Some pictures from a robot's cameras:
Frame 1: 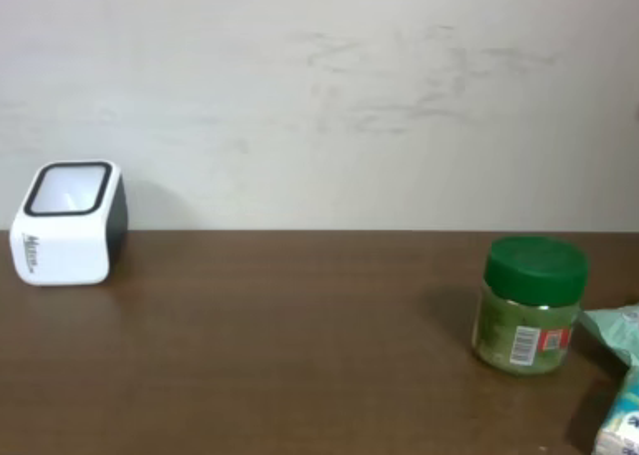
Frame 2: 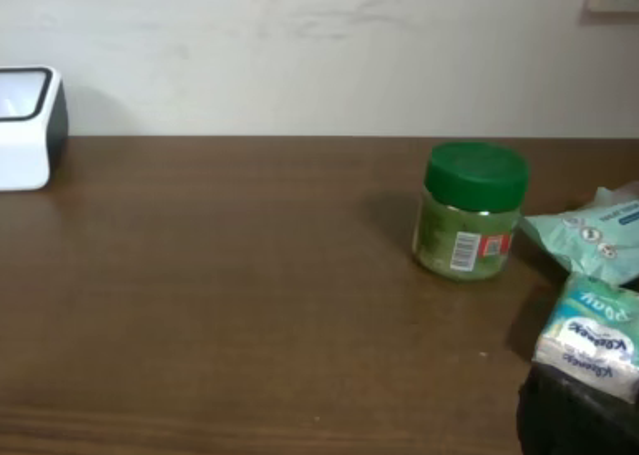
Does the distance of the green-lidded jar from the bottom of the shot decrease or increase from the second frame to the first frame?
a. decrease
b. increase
a

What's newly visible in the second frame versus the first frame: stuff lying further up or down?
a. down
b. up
a

